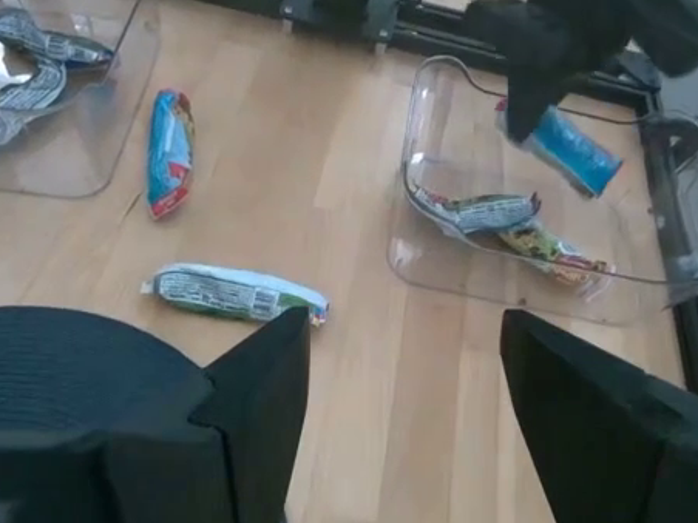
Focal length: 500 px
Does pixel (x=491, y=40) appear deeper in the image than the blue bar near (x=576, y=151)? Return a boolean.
False
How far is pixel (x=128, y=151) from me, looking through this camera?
44.5cm.
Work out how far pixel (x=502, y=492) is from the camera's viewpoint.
It's 34.1cm away.
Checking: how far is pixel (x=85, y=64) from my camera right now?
46.2cm, roughly.
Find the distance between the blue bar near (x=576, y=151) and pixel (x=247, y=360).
Around 35.9cm, point to point.
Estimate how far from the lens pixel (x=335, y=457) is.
The depth is 33.8cm.
